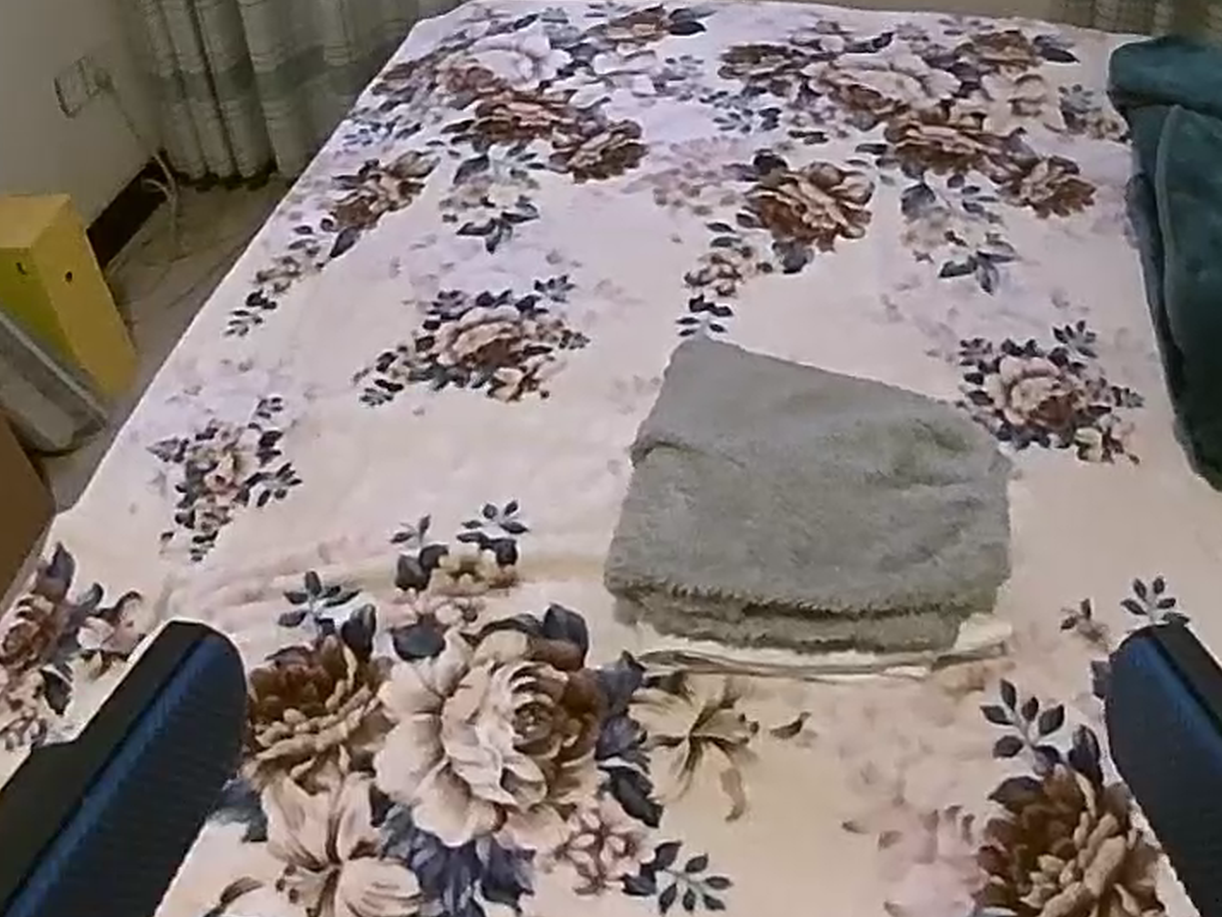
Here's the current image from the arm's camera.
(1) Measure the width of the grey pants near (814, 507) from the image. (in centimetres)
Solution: ~26.0 centimetres.
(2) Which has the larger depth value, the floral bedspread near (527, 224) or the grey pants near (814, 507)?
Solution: The floral bedspread.
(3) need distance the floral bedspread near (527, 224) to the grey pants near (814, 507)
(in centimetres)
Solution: ~57.5 centimetres.
